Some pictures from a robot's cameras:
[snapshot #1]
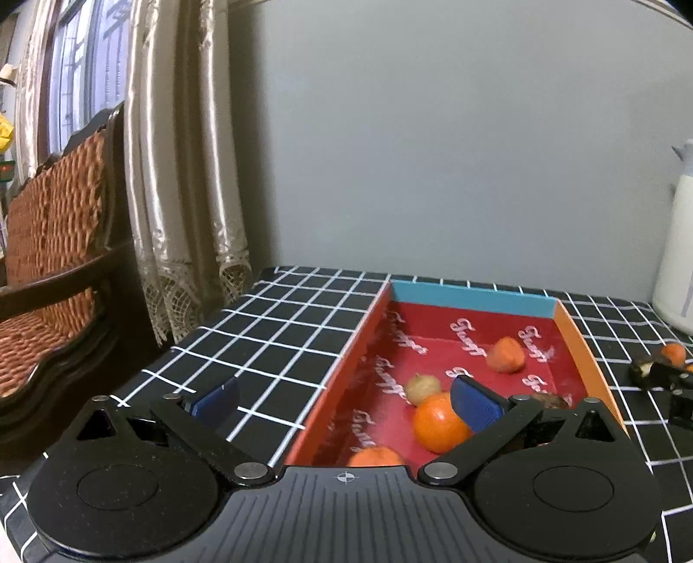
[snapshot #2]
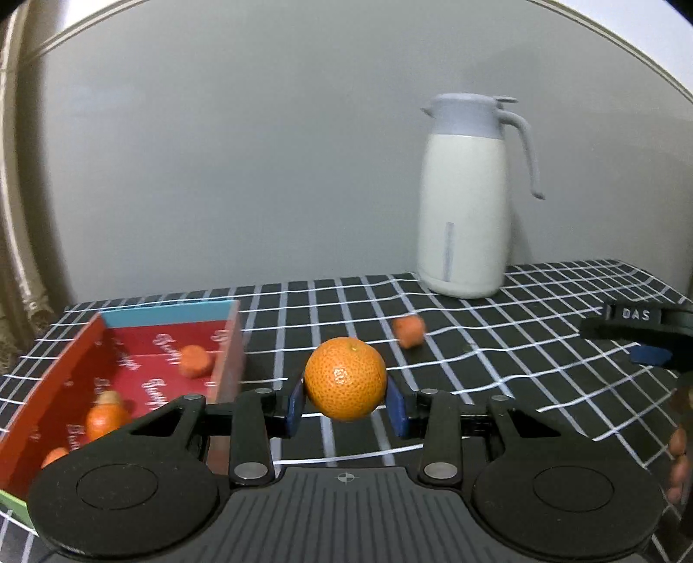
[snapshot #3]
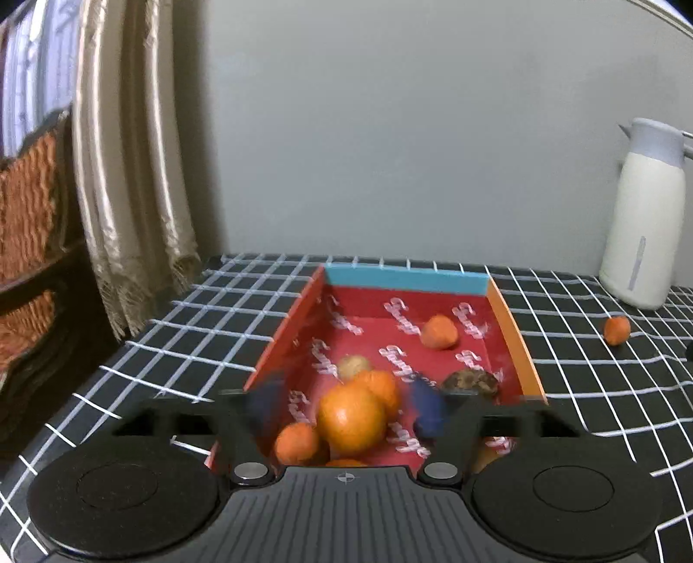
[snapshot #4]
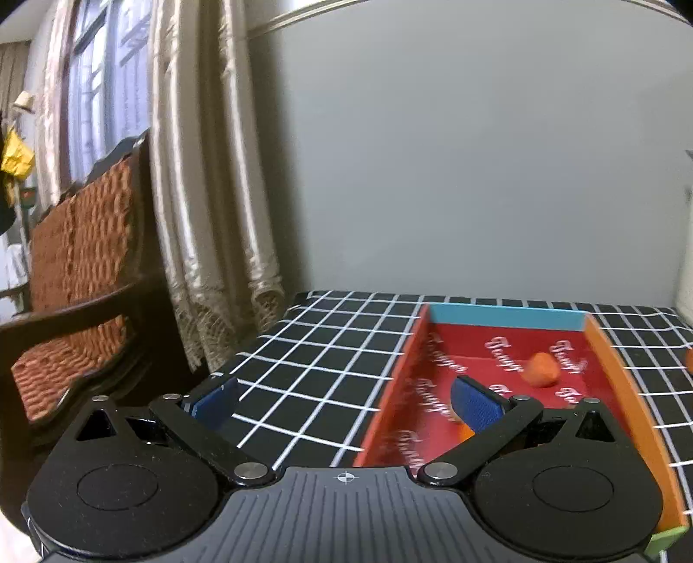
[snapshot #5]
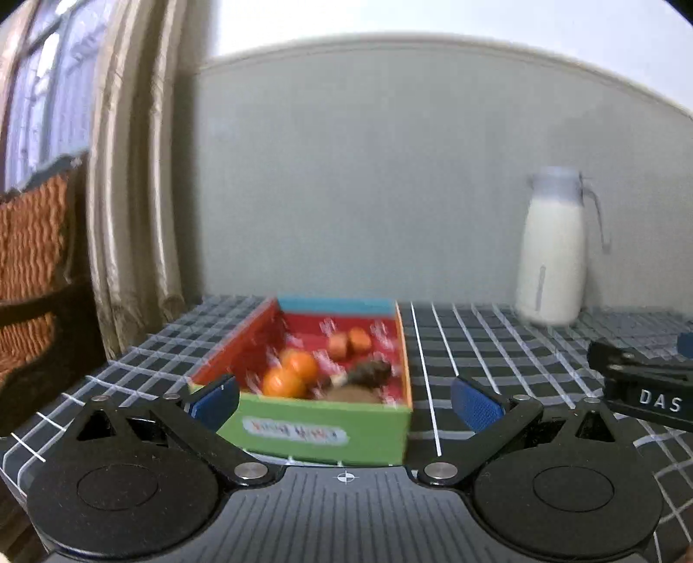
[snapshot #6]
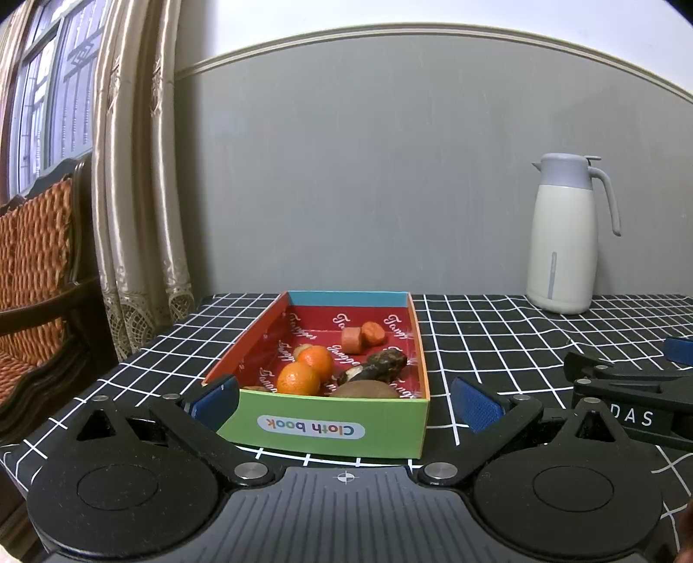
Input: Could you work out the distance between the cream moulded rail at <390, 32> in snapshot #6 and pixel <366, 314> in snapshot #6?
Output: 546 mm
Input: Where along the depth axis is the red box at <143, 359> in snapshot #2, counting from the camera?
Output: 292 mm
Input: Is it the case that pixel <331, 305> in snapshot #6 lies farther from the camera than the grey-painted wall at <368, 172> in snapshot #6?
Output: No
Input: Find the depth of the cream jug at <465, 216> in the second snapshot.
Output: 356 mm
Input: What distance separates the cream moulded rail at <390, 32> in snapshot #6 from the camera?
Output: 468 mm
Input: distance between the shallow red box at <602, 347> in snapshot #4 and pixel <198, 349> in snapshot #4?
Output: 604 mm
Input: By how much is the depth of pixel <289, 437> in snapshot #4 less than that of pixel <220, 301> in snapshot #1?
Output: 349 mm
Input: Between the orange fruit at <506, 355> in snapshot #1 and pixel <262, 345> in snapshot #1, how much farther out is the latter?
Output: 70 mm
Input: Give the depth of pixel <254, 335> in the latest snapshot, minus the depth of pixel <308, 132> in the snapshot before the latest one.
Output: -250 mm
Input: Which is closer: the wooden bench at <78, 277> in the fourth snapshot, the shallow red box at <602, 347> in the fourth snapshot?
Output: The shallow red box
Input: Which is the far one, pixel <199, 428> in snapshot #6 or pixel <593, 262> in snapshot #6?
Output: Pixel <593, 262> in snapshot #6
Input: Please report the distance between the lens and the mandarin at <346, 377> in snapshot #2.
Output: 121 mm
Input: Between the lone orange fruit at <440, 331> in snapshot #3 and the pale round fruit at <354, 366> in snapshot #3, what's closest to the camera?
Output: The pale round fruit
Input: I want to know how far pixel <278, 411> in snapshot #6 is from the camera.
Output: 210 mm
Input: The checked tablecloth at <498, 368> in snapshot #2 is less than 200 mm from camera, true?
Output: No
